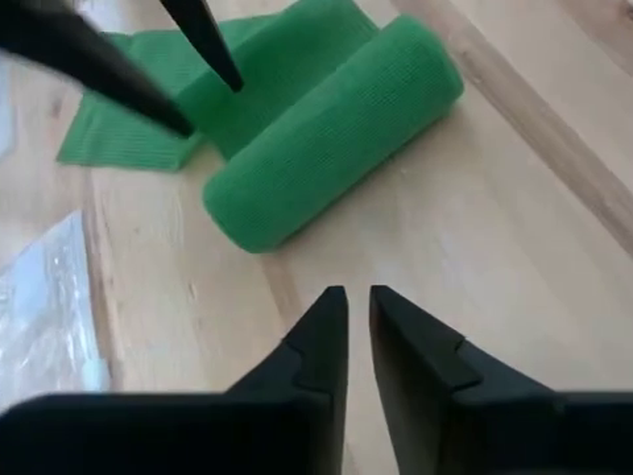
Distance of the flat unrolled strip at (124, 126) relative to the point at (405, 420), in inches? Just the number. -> 10.4
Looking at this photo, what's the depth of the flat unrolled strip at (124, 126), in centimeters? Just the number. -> 27.4
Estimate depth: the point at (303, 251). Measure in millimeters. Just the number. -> 187
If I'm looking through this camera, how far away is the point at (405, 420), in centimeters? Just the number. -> 7.7
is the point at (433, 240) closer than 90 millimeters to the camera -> No.
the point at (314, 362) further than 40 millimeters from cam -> Yes.
